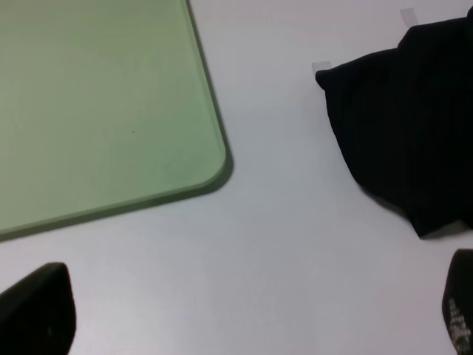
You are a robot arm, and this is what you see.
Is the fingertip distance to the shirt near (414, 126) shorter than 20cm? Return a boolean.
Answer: false
